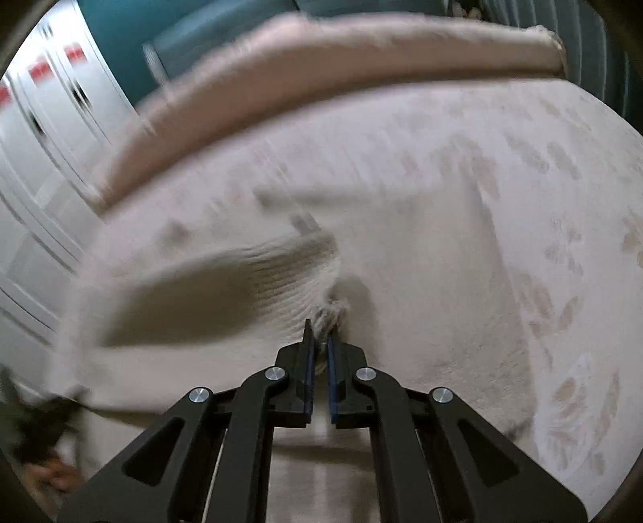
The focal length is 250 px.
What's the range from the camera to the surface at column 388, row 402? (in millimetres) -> 65 mm
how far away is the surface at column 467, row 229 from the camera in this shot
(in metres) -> 0.174 m
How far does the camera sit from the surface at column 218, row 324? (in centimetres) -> 17.3 cm
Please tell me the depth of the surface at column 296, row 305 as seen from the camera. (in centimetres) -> 16.3 cm
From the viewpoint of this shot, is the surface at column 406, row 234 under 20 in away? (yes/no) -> yes
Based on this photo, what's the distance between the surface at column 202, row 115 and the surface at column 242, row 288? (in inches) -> 20.3 in
